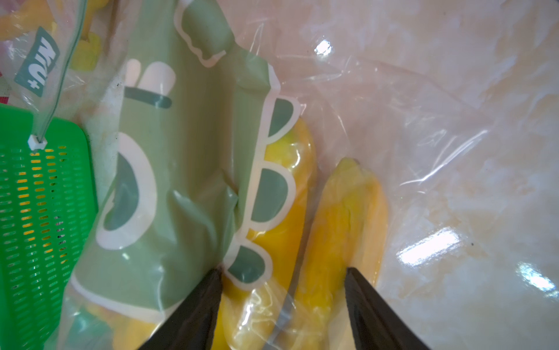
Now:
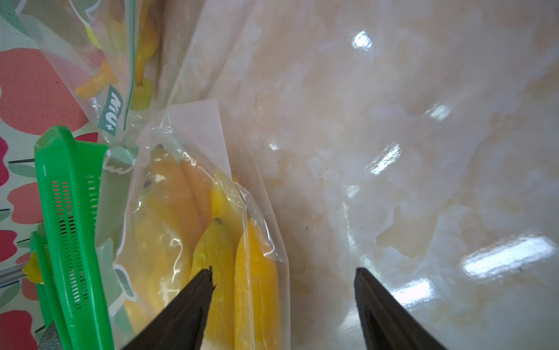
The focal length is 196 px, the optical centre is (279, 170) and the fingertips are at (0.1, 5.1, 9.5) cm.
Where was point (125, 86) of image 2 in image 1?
[66, 32]
